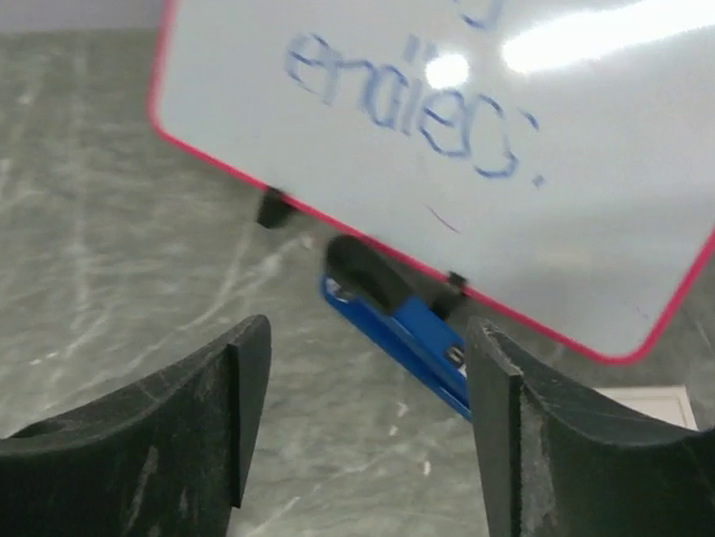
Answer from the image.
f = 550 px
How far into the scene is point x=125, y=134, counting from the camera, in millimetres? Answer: That's 492 millimetres.
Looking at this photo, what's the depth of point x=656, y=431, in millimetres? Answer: Roughly 69 millimetres.
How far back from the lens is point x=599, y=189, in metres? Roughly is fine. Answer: Approximately 0.32 metres.
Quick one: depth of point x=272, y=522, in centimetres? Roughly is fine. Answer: I'd say 34 centimetres.
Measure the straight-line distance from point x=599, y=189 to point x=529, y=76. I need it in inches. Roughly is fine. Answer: About 3 inches apart.
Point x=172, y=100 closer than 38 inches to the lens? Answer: Yes
